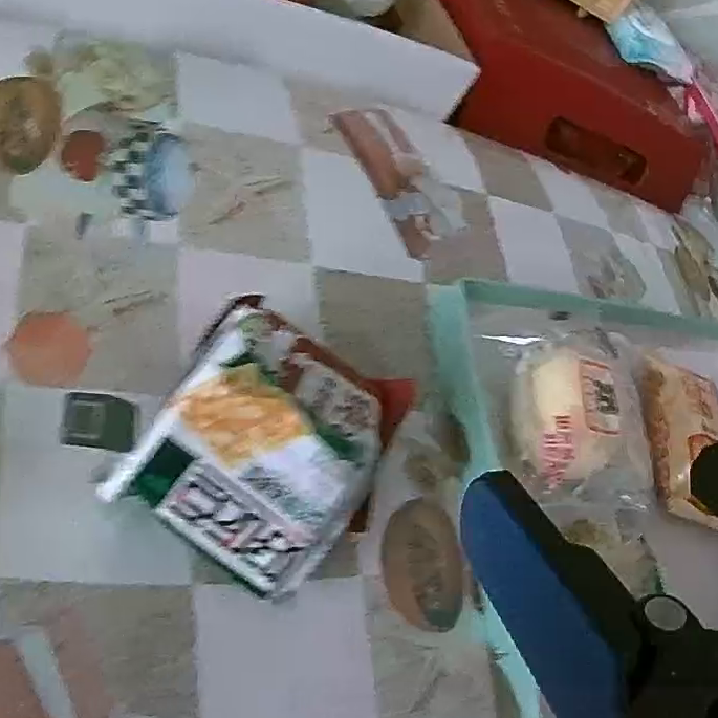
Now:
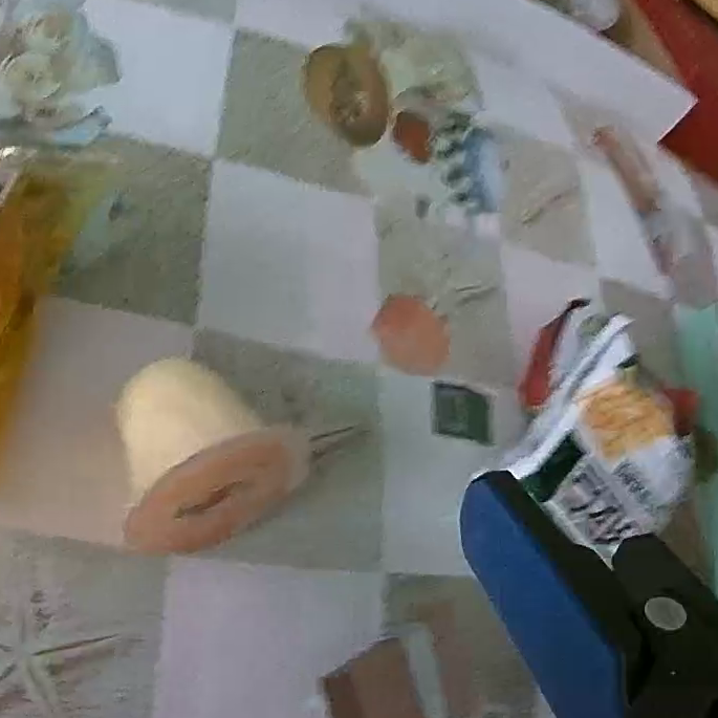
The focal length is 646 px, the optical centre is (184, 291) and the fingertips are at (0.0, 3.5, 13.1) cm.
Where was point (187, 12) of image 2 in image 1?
out of view
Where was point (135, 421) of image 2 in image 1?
out of view
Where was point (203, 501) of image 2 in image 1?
out of view
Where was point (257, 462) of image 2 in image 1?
out of view
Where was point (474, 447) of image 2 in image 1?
[105, 455]
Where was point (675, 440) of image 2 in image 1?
[319, 441]
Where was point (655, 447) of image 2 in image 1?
[292, 448]
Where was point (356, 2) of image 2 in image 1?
[55, 31]
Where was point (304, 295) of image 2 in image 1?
out of view
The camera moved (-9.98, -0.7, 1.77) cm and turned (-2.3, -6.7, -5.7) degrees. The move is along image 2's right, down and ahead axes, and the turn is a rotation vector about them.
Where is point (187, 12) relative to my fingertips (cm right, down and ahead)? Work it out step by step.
Same point in image 1: out of view, so can't triangulate
Estimated depth ≈ 24.7 cm
Right of the camera ≈ 0.1 cm
Down from the camera ≈ -11.5 cm
From the fingertips = (right, down, depth) - fingertips = (0.1, -11.5, 24.7) - (0.0, 3.5, 13.1) = (0.1, -15.0, 11.6) cm
If I closed now, would that point be between the fingertips? no
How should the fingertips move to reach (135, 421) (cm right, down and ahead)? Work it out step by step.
Same point in image 1: out of view, so can't triangulate
Estimated depth ≈ 14.6 cm
Right of the camera = (x - centre x) × depth / focal length = (135 - 184) × 14.6 / 646 = -1.1 cm
Down from the camera = (y - centre y) × depth / focal length = (421 - 291) × 14.6 / 646 = 2.9 cm
From the fingertips = (right, down, depth) - fingertips = (-1.1, 2.9, 14.6) - (0.0, 3.5, 13.1) = (-1.1, -0.6, 1.5) cm
If I closed now, would that point be between the fingertips? no
